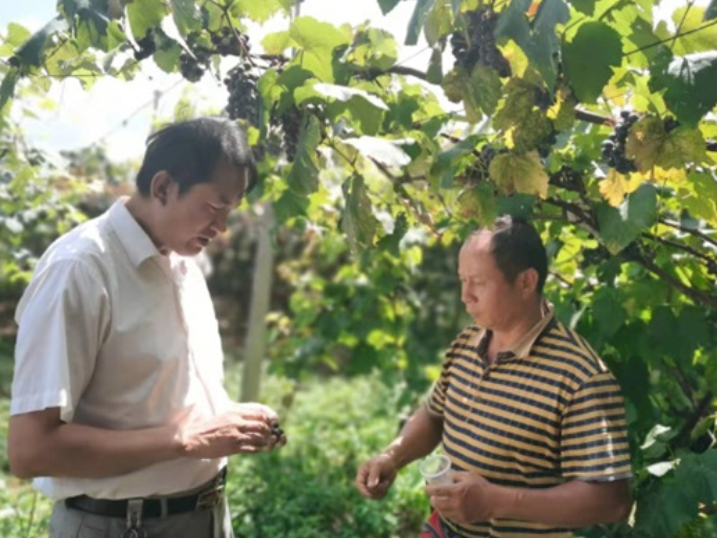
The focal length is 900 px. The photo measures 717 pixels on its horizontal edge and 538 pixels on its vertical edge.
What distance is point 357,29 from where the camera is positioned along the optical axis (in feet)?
7.04

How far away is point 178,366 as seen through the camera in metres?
2.26

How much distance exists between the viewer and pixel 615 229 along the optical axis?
216cm

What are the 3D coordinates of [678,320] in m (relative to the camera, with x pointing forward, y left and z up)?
(2.70, -0.96, -0.16)

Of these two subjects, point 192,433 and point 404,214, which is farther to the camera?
point 404,214

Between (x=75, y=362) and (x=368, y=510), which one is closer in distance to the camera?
(x=75, y=362)

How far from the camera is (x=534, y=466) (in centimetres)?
222

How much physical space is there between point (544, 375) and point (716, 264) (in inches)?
27.8

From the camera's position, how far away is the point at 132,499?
7.25 ft

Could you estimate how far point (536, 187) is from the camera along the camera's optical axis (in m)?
2.09

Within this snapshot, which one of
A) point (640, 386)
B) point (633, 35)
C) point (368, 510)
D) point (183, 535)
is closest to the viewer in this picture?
point (633, 35)

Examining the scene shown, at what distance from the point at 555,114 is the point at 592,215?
521 mm

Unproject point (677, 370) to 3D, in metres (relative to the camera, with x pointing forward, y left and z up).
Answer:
(3.06, -1.09, -0.35)

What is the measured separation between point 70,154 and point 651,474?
406cm

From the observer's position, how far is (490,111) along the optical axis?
1.91m

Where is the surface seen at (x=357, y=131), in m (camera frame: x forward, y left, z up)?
(2.09, 0.00, 0.32)

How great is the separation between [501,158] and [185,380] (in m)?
0.97

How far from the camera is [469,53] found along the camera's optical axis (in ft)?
6.21

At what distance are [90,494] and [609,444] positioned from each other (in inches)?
48.9

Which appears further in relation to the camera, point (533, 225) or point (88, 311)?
point (533, 225)

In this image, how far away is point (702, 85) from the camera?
1.84 meters

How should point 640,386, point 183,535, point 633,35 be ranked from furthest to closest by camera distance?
point 640,386 → point 183,535 → point 633,35

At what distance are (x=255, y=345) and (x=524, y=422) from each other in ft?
14.1
